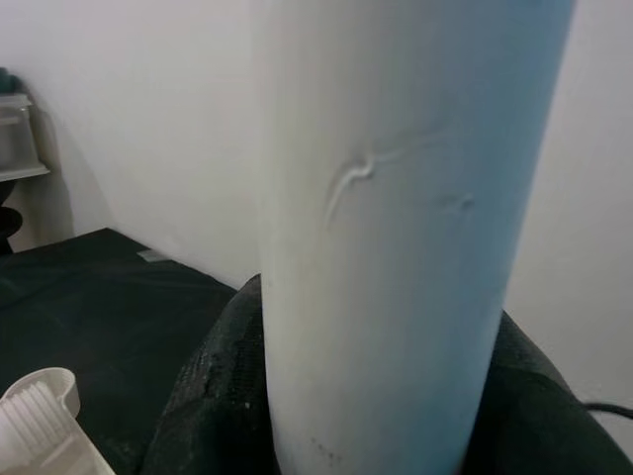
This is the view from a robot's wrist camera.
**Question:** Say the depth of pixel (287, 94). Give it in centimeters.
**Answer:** Approximately 5.5 centimeters.

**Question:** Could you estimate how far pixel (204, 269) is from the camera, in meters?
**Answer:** Approximately 0.743 meters.

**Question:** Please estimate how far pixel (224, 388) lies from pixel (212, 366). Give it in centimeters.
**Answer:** Approximately 0.5 centimeters.

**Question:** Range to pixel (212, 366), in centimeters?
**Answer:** Approximately 6.4 centimeters.

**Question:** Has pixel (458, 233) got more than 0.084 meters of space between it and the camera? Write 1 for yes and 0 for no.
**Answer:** 0

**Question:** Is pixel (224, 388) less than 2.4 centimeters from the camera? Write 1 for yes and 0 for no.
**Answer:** 0

